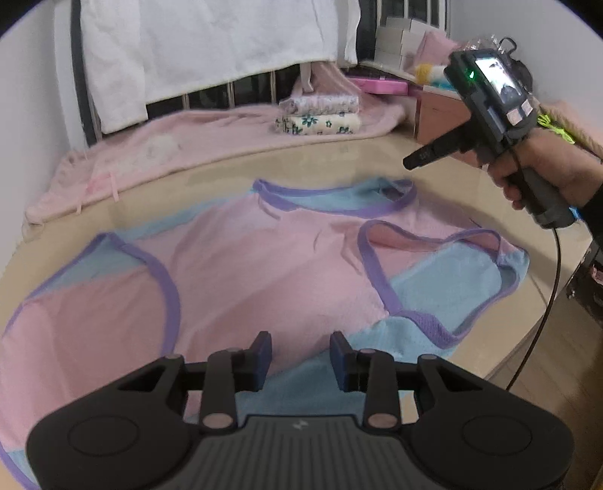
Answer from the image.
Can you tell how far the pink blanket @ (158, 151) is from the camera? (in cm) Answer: It's about 45.5 centimeters away.
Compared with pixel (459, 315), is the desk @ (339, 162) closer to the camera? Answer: No.
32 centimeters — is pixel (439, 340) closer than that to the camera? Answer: Yes.
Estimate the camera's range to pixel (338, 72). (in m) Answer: Its depth is about 0.618 meters.
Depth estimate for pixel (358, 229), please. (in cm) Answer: Roughly 26.5 centimeters.
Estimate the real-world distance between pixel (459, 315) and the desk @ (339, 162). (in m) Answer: About 0.332 meters apart.
